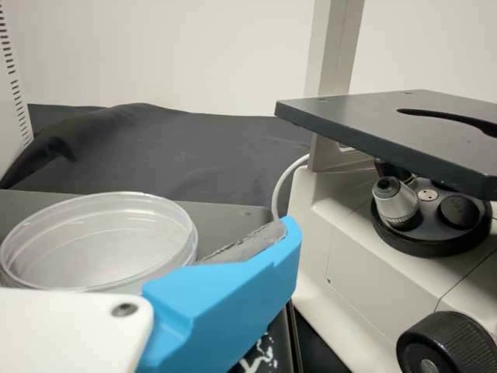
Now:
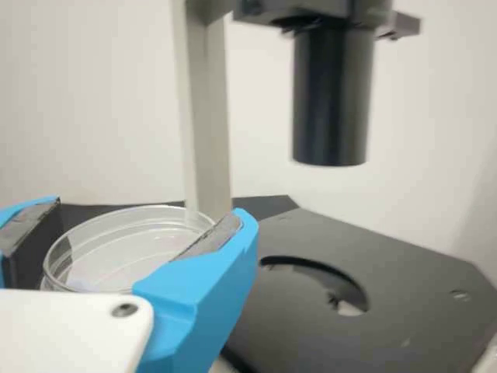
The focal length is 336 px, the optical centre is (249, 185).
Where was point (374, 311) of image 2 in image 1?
out of view
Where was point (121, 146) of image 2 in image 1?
[202, 52]
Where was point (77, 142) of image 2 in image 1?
[161, 45]
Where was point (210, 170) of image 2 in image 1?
[341, 31]
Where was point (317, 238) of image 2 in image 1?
[451, 104]
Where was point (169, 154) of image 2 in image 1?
[248, 65]
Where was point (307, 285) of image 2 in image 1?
[457, 124]
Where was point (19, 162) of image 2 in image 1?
[109, 61]
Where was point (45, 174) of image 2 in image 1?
[131, 75]
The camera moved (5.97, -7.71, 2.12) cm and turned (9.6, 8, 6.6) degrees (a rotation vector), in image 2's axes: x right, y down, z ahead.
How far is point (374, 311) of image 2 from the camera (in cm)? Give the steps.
In image 1: out of view, so can't triangulate
Depth by eye ≈ 18.9 cm
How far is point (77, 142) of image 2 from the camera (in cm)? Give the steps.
In image 1: (161, 45)
Lens distortion: small
Corrected for the turn = (161, 45) rotated by (-9.6, -8, -6.6) degrees = (102, 116)
Shift in y = 116 − 142 = -26 px
Pixels from centre = 116 − 185 = -69 px
Depth = (focal length × move down − pixels from centre × move ahead) ÷ shift = (336 × (-7.71) − (-69) × 2.12) ÷ (-26) = (-2590.56 − (-146.28)) ÷ (-26) = -2444.28 ÷ (-26) = 94.0 cm
